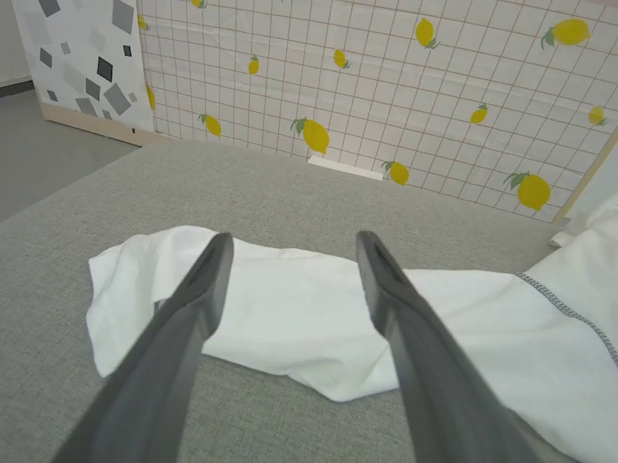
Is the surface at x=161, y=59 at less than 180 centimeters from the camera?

yes

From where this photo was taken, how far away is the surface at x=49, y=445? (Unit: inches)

6 inches

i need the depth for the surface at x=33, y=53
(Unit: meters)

1.01 meters

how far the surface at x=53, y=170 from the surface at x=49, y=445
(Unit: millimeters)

1135 millimeters

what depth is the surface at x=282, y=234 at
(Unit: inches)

11 inches

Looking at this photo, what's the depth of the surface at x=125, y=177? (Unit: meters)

0.35 meters

